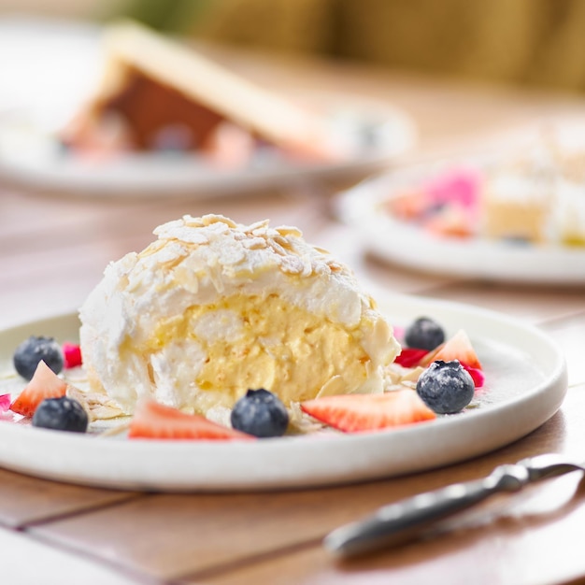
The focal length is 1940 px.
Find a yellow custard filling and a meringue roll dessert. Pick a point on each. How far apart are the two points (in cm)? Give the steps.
Yellow custard filling: at (261, 349), depth ≈ 53.8 cm
Meringue roll dessert: at (231, 319), depth ≈ 53.5 cm
Gap across the image ≈ 1.2 cm
Depth gap = 53.8 - 53.5 = 0.3 cm
Total distance = sqrt(gap across the image^2 + depth gap^2) = sqrt(1.2^2 + 0.3^2) = 1.2 cm
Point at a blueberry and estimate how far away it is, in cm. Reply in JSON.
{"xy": [260, 414], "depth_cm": 50.4}
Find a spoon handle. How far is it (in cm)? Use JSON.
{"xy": [420, 513], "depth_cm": 45.3}
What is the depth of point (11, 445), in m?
0.503
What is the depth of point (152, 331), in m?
0.532
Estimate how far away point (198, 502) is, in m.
0.486
